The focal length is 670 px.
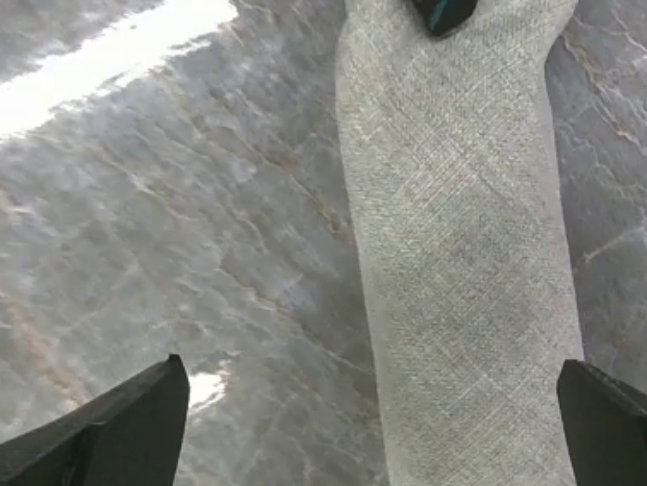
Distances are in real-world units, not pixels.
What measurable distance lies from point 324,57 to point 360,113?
0.030m

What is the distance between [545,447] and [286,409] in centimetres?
8.0

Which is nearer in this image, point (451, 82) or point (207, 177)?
point (451, 82)

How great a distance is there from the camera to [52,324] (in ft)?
0.674

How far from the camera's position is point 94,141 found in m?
0.200

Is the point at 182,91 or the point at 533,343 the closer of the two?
the point at 533,343

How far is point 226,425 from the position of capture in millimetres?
211

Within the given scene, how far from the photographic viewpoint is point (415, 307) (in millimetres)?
181

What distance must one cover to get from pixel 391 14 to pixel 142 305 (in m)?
0.110

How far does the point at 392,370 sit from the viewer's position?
0.187 metres

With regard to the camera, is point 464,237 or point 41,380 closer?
point 464,237

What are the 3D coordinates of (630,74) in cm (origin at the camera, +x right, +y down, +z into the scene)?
(9.6, -5.3, 20.4)

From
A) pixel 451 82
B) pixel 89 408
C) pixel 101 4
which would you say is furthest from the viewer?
pixel 101 4

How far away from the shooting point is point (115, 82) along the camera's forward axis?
198 millimetres

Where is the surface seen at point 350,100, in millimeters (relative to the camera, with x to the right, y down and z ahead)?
(7, -38, 180)

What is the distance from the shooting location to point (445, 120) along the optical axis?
17.4 cm

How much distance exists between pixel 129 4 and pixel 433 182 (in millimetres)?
99

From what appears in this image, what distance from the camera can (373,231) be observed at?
18.3cm

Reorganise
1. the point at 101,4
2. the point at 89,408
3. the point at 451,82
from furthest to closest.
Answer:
the point at 101,4 > the point at 451,82 > the point at 89,408

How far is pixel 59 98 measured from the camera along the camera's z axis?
19.8 cm

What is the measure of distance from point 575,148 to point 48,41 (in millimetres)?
158

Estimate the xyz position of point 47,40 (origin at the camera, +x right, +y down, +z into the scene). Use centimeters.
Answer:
(-7.6, -5.6, 19.6)
